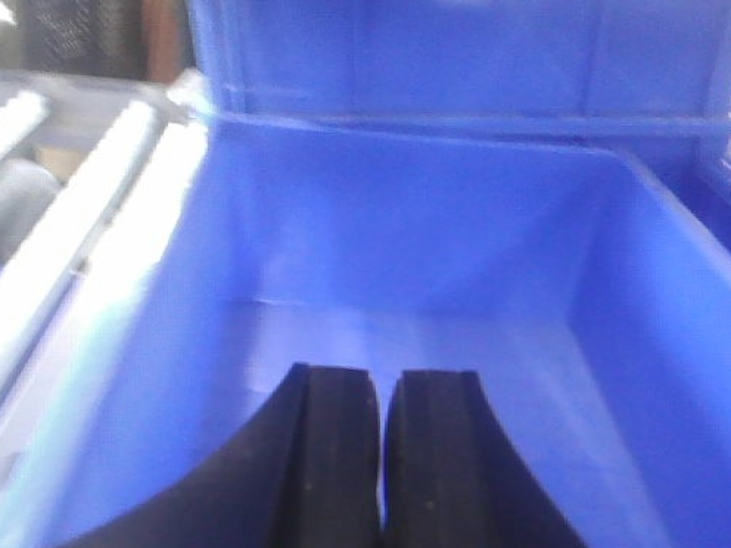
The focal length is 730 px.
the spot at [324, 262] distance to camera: 61 centimetres
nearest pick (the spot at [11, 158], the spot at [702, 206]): The spot at [702, 206]
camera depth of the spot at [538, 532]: 8 centimetres
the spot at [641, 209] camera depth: 52 centimetres
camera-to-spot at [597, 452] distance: 52 centimetres
